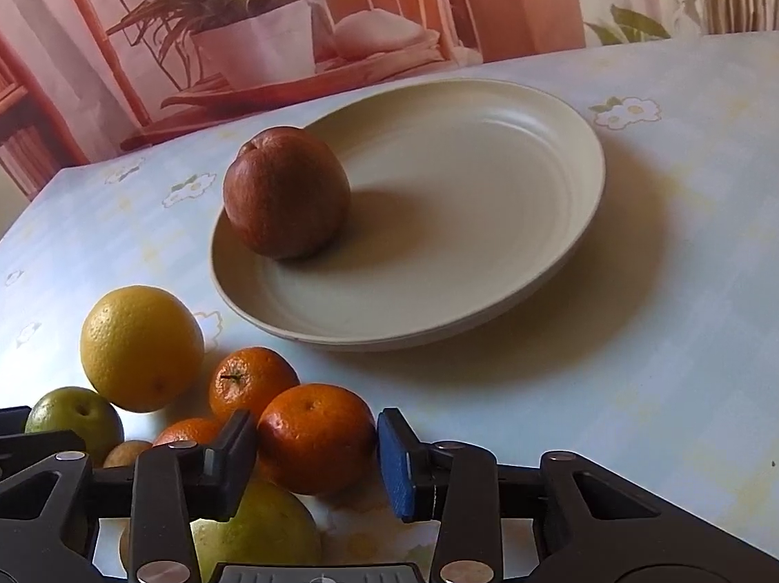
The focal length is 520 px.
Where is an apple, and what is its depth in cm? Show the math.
Position in the image: (284, 189)
Opposite edges: (234, 231), (336, 158)
Span in the image = √((336 - 234)² + (231 - 158)²) = 125 px
Real span ≈ 6.0 cm
Depth = focal length × real span / span in the image = 520 × 6.0 / 125 = 25.0 cm
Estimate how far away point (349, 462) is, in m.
0.135
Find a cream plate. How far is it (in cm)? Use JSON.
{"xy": [476, 180], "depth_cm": 24.9}
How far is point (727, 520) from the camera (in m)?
0.107
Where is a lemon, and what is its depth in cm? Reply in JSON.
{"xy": [142, 348], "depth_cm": 20.0}
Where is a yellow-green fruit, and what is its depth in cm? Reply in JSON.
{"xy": [272, 528], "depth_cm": 13.3}
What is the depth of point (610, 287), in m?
0.182
